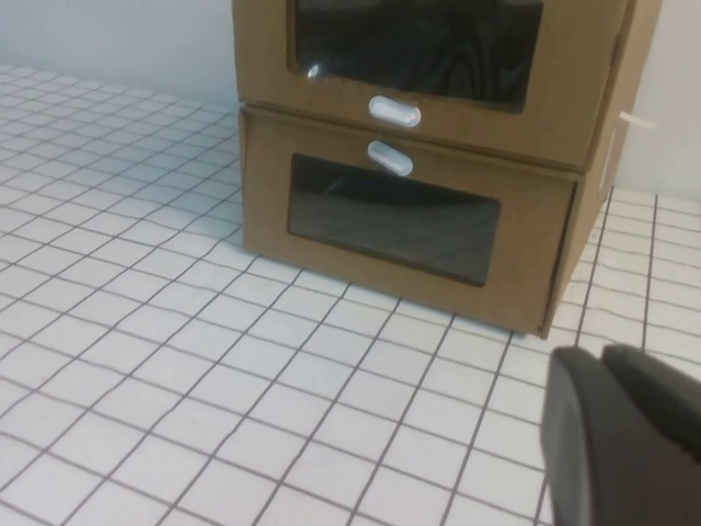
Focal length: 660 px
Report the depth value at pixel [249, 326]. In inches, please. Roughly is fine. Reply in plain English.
21 inches, roughly.

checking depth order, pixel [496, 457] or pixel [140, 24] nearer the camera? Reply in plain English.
That's pixel [496, 457].

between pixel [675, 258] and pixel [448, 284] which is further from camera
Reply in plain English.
Pixel [675, 258] sits farther back.

